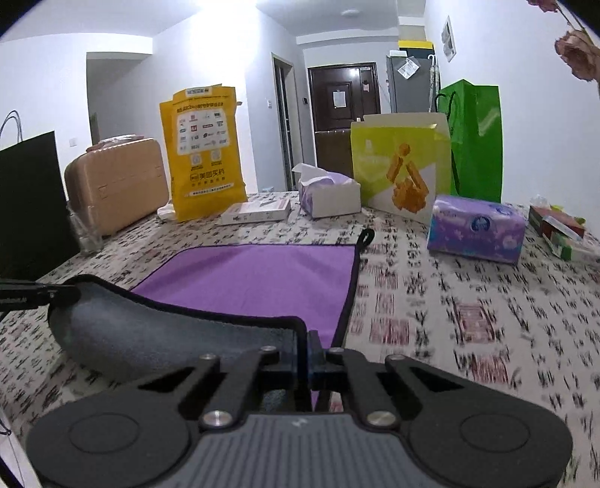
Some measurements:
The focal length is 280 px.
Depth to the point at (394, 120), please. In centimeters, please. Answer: 43.6 cm
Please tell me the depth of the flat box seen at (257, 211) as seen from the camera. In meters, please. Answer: 0.534 m
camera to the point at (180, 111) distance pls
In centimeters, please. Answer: 49.7 cm
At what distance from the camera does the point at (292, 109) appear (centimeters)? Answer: 374.3 cm
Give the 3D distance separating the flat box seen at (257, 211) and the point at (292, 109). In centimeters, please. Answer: 396.9 cm
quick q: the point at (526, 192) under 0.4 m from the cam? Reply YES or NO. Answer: NO
